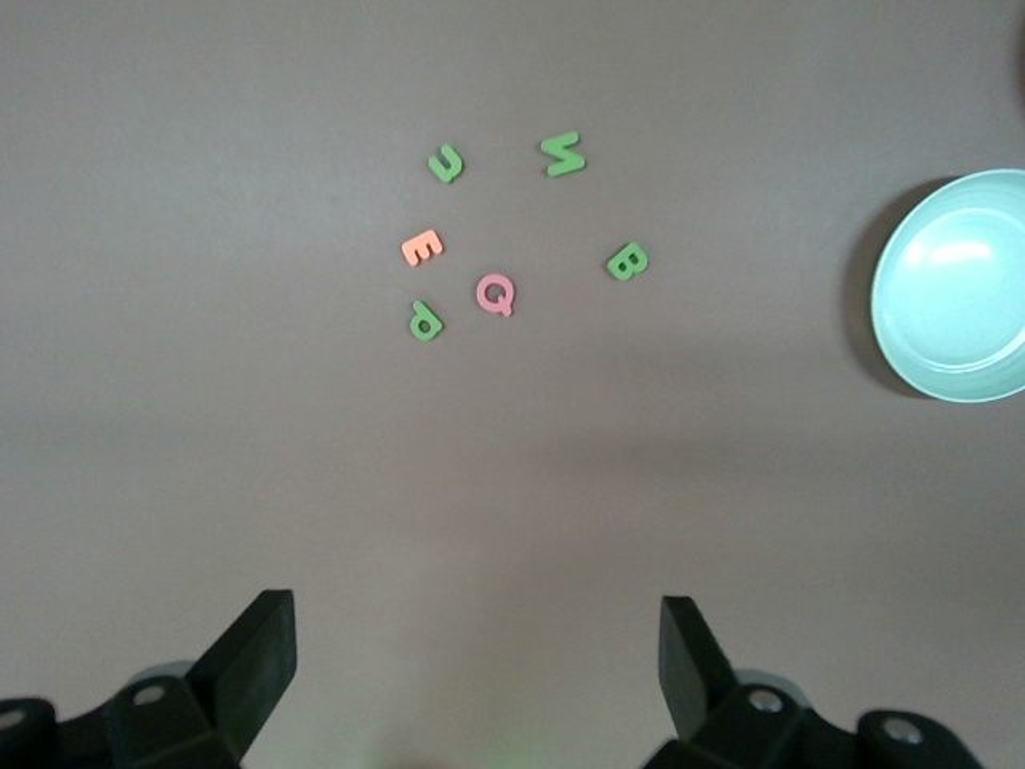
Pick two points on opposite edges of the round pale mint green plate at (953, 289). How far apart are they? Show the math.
True size ≈ 18.6 cm
Opposite edges: (947, 185), (947, 401)
Size in pixels = 401 - 185 = 216 px
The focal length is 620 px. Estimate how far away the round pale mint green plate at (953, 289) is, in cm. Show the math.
Depth = focal length * true size / size in pixels = 620 * 18.6 / 216 = 53.4 cm
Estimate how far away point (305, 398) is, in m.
0.564
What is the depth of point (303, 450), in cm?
57.4
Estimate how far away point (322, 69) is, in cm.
50.9
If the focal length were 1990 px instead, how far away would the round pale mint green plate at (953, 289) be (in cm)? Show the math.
Depth = focal length * true size / size in pixels = 1990 * 18.6 / 216 = 171.4 cm
